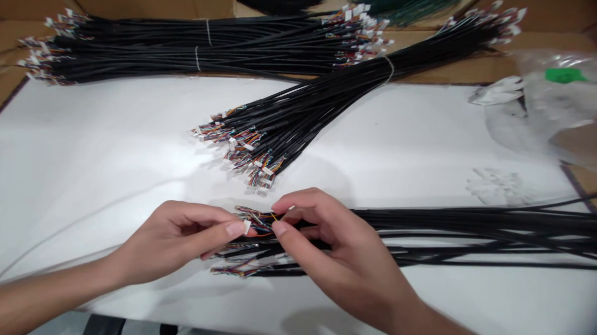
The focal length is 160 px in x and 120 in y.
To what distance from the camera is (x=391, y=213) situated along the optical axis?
220 millimetres

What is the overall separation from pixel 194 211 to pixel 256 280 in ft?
0.422

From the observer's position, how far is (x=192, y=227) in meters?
0.121

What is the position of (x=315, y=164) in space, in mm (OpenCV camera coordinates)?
(20, -5, 235)

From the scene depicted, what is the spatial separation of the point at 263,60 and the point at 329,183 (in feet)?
0.879

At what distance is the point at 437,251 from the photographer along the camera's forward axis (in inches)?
9.06

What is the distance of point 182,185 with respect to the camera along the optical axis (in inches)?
6.86

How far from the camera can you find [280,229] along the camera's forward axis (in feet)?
0.422

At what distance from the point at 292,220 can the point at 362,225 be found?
5.9 centimetres

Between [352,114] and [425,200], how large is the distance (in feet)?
0.591

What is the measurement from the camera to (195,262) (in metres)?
0.153

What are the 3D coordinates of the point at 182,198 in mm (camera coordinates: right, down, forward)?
(-145, 53, 170)

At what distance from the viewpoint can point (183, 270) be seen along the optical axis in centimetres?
14.4

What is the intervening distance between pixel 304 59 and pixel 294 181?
0.840 ft

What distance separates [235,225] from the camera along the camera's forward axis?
117 mm

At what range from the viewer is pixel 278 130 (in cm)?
21.4

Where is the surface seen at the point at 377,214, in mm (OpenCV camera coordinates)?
(82, 69, 216)
